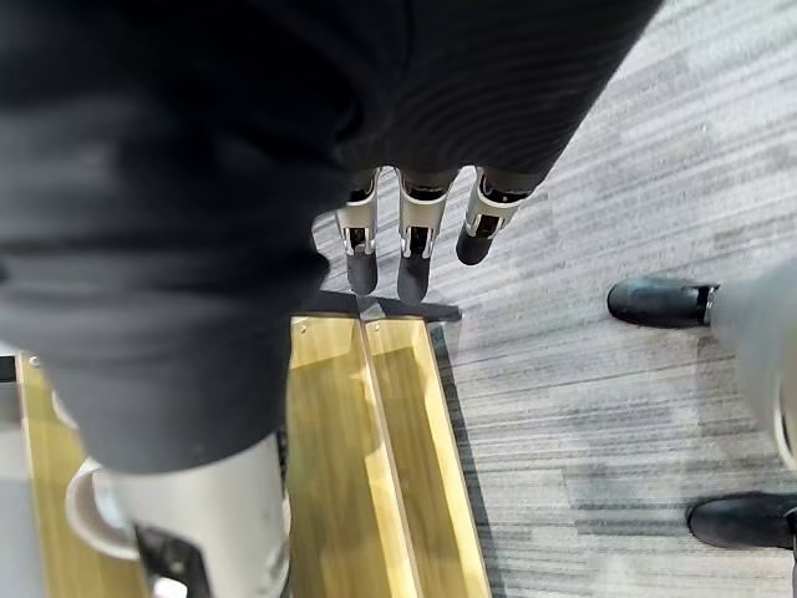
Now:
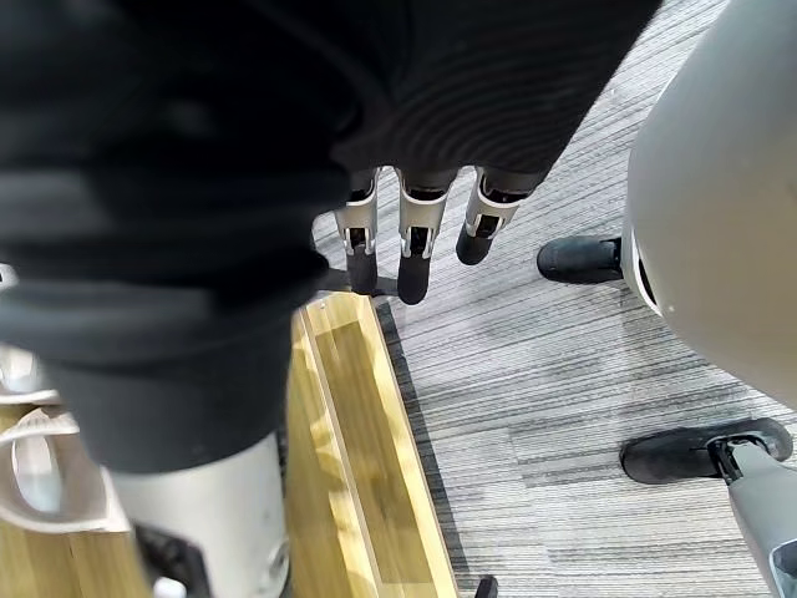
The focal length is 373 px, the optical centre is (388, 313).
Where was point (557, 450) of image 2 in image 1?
[615, 499]
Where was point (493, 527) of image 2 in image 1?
[539, 570]
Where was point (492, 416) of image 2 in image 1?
[546, 456]
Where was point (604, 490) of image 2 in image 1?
[665, 547]
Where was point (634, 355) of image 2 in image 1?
[710, 409]
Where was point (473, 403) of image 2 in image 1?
[526, 439]
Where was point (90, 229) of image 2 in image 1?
on the gripper
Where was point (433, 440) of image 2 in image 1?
[480, 472]
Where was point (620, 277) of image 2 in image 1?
[700, 324]
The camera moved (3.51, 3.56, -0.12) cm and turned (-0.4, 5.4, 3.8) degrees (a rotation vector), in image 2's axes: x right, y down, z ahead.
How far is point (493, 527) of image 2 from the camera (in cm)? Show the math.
In image 1: (539, 570)
Lens distortion: small
With the camera's turn undone = (539, 570) rotated by (0.4, -5.4, -3.8) degrees = (515, 548)
Shift in x = 515 - 493 = 22 px
Pixels from centre = 515 - 388 = 127 px
Depth = (focal length * move right - pixels from centre * move ahead) / shift = (373 * 3.51 - 127 * (-0.12)) / 22 = (1309.23 - (-15.24)) / 22 = 1324.47 / 22 = 60.2 cm
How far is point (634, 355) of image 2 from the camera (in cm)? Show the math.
In image 1: (710, 409)
Lens distortion: small
With the camera's turn undone = (710, 409) rotated by (0.4, -5.4, -3.8) degrees = (658, 381)
Shift in y = 381 - 355 = 26 px
Pixels from centre = 381 - 313 = 68 px
Depth = (focal length * move down - pixels from centre * move ahead) / shift = (373 * 3.56 - 68 * (-0.12)) / 26 = (1327.88 - (-8.16)) / 26 = 1336.04 / 26 = 51.4 cm
